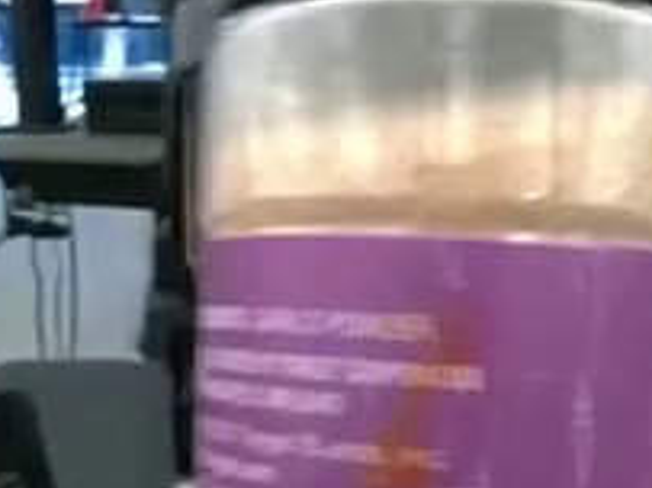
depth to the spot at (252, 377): 0.083 m
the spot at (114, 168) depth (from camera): 0.977 m
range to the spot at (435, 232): 0.078 m
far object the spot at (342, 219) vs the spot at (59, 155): the spot at (59, 155)
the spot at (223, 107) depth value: 0.089 m
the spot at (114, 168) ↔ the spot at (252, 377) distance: 0.917 m
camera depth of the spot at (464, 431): 0.076 m
